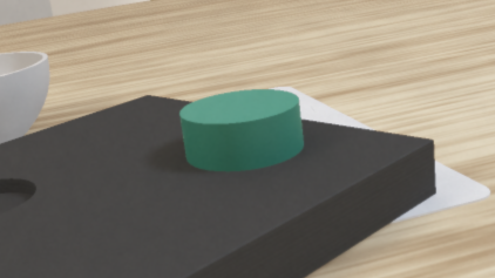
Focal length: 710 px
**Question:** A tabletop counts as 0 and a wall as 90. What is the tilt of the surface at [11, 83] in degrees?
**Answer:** approx. 86 deg

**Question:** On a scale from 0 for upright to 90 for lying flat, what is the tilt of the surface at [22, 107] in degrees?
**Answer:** approx. 25 deg

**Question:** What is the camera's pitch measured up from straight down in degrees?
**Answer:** approx. 72 deg

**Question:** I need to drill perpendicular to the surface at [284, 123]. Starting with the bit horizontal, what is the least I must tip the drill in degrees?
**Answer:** approx. 0 deg

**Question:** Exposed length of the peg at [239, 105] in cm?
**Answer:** approx. 2 centimetres

